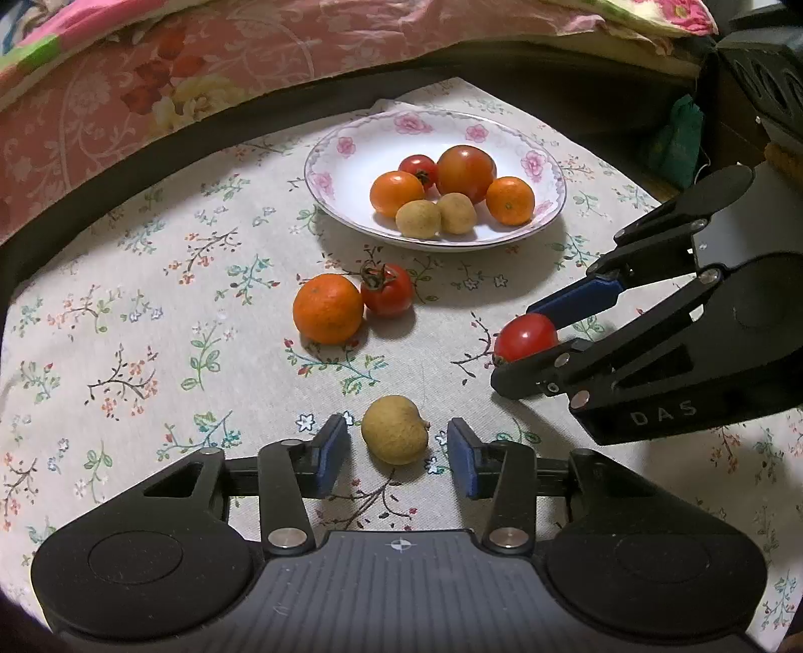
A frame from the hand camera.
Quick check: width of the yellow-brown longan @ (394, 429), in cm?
2.5
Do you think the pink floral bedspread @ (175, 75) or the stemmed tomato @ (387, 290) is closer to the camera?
stemmed tomato
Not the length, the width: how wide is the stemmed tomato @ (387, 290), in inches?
1.0
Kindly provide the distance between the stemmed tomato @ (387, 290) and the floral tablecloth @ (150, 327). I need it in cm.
15.0
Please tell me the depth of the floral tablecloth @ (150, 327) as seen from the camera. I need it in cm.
19.5
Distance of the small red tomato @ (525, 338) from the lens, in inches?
6.5
